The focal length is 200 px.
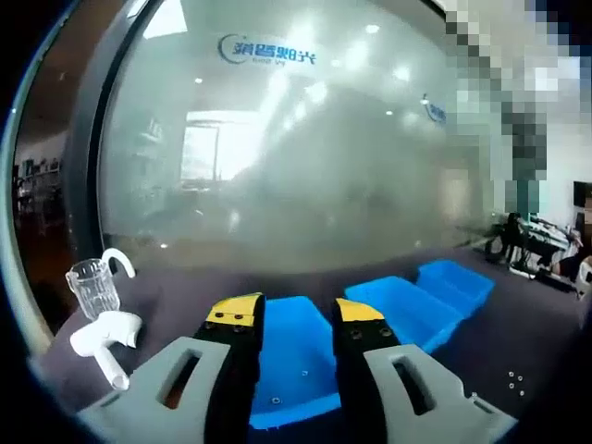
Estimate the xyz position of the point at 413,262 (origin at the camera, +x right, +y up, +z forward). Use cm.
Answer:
(35.1, -14.9, 54.1)

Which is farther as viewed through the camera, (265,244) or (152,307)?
(265,244)

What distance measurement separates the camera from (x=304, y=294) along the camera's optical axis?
36.2cm

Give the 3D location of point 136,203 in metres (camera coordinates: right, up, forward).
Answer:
(-0.394, 0.029, 0.345)

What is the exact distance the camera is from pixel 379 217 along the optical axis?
0.520 m

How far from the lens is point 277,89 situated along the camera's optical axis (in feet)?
1.226

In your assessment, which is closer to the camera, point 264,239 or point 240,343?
point 240,343

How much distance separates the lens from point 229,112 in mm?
361

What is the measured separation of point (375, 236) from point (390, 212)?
0.084 m

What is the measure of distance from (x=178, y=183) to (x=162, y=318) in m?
0.282

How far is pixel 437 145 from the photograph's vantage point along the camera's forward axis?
0.544 meters

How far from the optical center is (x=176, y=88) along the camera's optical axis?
1.047ft

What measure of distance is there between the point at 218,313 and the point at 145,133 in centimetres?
47.2

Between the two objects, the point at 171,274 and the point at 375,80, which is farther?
the point at 375,80

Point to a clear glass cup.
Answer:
(92, 287)

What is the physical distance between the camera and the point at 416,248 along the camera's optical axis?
601 mm

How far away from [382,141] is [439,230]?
44.6cm

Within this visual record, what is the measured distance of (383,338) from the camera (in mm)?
65
